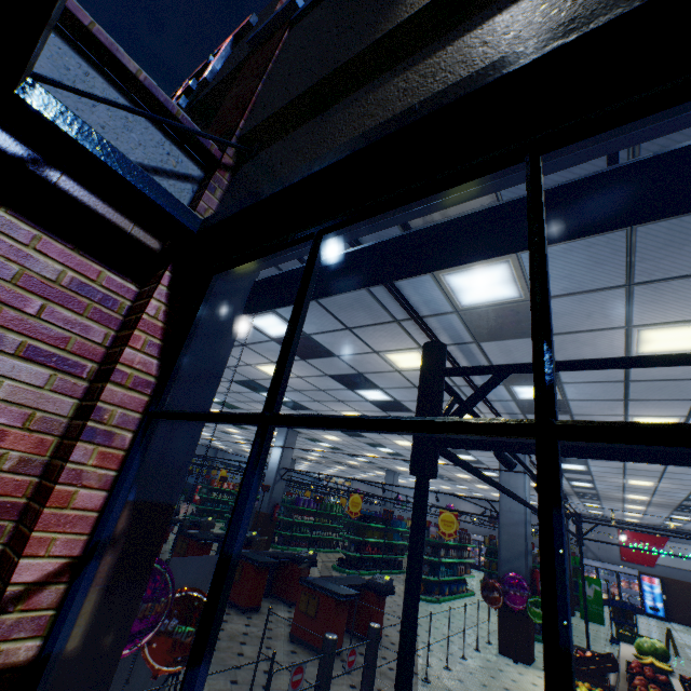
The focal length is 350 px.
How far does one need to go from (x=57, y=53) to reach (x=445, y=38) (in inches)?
91.3

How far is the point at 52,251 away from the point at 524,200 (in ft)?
8.67

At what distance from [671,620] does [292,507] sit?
2286 centimetres

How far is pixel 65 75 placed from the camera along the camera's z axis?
2133 millimetres

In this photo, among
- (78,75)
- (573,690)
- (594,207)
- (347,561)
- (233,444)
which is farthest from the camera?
(233,444)

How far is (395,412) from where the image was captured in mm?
9656

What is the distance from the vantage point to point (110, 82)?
7.69 feet

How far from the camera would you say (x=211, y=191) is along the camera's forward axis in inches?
107

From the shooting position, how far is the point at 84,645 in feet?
5.98

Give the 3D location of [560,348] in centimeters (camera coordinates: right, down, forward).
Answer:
(305, 4, 490)

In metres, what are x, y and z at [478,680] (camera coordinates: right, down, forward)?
(2.48, 6.24, 6.43)

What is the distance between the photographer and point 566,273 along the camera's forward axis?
3.57 metres

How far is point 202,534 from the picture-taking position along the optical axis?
952 centimetres

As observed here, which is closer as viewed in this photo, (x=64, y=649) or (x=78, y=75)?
(x=64, y=649)

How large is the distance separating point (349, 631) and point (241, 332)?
262 inches

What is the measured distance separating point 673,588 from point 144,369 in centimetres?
3084

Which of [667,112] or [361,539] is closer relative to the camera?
[667,112]

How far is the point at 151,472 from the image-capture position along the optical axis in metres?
2.17

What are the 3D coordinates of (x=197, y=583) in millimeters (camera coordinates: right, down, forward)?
(-1582, 2537, 3682)

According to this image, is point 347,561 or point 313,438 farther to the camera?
point 313,438

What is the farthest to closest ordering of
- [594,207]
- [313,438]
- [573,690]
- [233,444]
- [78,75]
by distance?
[233,444], [313,438], [78,75], [594,207], [573,690]

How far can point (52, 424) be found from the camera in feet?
6.56

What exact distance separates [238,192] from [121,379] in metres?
1.59
